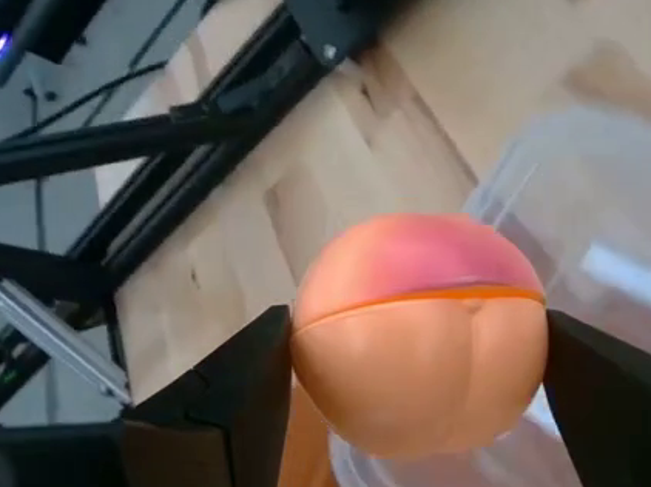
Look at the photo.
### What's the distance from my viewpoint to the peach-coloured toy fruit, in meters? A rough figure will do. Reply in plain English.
Maybe 0.08 m.

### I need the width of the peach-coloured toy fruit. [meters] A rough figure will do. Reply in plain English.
Around 0.05 m across.

